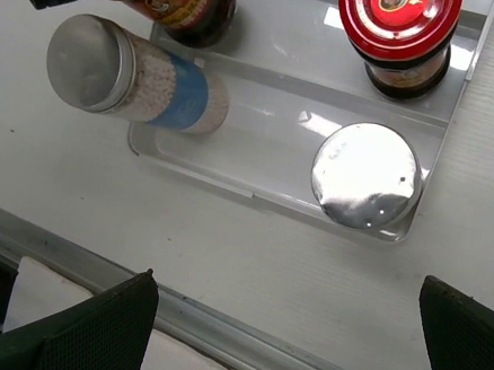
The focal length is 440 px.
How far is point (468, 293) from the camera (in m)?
0.371
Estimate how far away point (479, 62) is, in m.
0.353
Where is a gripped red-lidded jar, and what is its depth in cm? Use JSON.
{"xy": [399, 1], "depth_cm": 23.3}
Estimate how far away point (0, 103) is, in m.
0.489
